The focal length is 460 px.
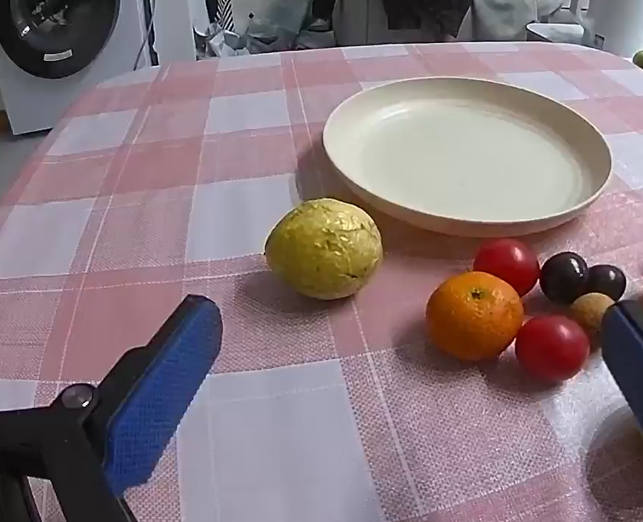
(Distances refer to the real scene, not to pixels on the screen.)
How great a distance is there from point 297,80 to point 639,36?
3.059 feet

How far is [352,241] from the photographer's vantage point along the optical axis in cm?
23.3

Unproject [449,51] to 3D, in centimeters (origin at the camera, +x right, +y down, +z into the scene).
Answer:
(17.3, -28.9, 56.6)

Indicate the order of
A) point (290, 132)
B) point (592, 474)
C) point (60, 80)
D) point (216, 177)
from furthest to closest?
point (60, 80) → point (290, 132) → point (216, 177) → point (592, 474)

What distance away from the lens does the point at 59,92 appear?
1.51 m

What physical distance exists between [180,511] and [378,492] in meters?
0.09

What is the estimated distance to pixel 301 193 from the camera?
1.108 ft

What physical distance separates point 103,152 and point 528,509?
43.7 centimetres

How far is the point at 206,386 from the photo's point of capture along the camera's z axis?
0.22 m

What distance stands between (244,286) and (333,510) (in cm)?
14.2

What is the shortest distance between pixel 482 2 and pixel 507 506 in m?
1.51

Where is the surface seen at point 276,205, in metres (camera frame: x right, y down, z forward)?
(-0.033, -0.039, 0.328)

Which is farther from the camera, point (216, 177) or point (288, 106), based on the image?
point (288, 106)

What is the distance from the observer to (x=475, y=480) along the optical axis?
0.571 feet

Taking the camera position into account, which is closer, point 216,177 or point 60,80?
point 216,177

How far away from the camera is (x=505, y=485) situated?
16.9 cm

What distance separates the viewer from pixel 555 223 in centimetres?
26.1

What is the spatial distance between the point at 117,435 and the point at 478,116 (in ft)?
1.38

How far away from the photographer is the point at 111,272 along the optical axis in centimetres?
28.4

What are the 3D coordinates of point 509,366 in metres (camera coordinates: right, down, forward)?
(0.092, 0.057, 0.215)

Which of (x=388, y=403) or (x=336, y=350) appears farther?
(x=336, y=350)

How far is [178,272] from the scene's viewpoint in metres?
0.28

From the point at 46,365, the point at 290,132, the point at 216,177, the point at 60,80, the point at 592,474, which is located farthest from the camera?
the point at 60,80
